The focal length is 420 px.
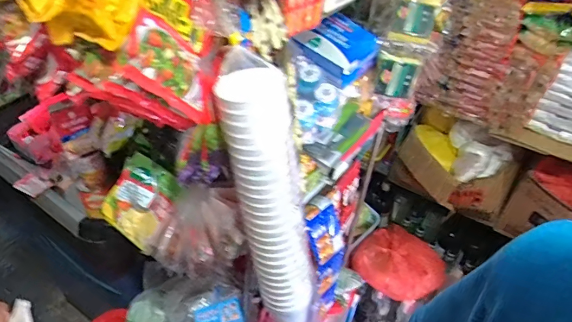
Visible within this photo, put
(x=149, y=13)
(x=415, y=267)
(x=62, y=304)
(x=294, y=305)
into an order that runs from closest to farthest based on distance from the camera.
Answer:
(x=149, y=13) < (x=294, y=305) < (x=415, y=267) < (x=62, y=304)

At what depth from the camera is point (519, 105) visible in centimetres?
102.7

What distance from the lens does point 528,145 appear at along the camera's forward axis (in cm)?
108.6

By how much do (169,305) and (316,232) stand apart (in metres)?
0.342

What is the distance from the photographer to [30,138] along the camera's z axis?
0.998 m

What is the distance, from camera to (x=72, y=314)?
150.3 cm

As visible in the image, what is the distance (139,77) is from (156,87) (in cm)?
2.2

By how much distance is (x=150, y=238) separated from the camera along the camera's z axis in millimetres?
625

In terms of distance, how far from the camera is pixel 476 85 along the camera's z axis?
3.469ft

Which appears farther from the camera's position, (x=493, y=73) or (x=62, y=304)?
(x=62, y=304)

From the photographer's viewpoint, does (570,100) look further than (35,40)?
Yes

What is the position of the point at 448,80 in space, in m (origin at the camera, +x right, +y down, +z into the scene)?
(0.420, -0.210, 1.098)

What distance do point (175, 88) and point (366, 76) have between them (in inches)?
19.36

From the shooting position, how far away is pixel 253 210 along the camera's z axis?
1.746ft

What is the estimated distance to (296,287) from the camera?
614 mm

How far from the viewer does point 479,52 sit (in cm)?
100.8

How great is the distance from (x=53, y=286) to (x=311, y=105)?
1608 millimetres

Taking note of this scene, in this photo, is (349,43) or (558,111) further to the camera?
(558,111)

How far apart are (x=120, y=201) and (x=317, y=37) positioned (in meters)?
0.472

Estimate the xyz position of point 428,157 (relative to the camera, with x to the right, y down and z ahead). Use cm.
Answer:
(42.9, -1.0, 128.3)

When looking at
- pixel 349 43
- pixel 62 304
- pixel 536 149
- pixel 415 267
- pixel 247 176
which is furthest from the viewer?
pixel 62 304

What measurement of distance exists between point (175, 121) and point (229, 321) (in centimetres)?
50.3

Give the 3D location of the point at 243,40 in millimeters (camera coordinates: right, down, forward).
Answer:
(-48, -134, 464)
